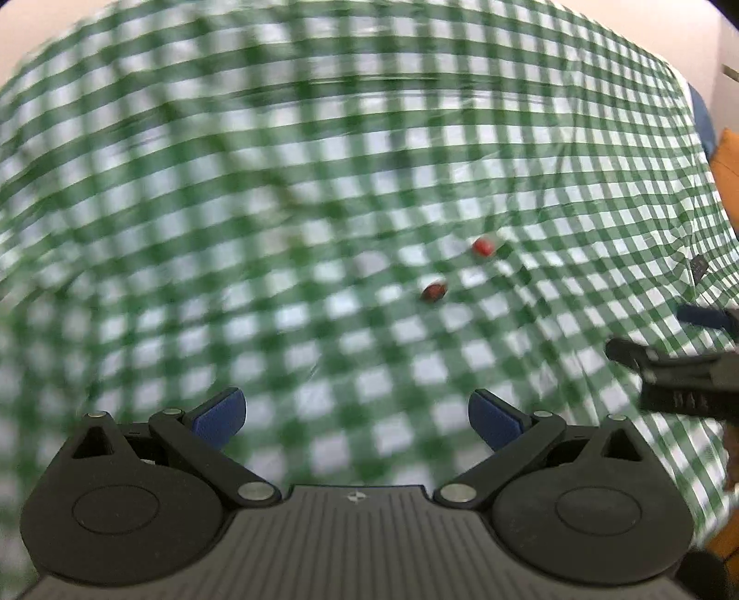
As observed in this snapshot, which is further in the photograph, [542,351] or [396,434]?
[542,351]

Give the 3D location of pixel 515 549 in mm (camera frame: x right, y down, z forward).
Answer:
(26, 39, 41)

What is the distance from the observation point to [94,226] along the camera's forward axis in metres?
0.349

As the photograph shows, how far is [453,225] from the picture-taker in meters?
0.487

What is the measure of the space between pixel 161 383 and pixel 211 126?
0.312 metres

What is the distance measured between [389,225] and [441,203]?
0.317ft

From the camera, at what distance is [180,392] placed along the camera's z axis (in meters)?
0.325

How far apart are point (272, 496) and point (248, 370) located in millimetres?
306

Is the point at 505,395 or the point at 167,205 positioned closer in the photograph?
the point at 505,395

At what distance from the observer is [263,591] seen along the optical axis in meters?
0.035

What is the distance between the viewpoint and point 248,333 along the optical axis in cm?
38.1

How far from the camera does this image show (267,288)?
42.4cm

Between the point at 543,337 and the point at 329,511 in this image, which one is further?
the point at 543,337

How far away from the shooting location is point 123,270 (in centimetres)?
38.6

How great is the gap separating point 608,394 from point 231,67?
1.985ft

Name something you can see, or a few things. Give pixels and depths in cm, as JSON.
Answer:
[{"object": "darker red fruit", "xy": [434, 291], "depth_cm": 40.9}, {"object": "green checked tablecloth", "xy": [324, 194], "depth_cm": 42.6}, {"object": "brighter red fruit", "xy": [484, 247], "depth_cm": 46.5}]

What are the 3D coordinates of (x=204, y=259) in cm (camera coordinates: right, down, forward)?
(-20.3, -6.4, 41.8)

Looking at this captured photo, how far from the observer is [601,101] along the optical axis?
482 mm
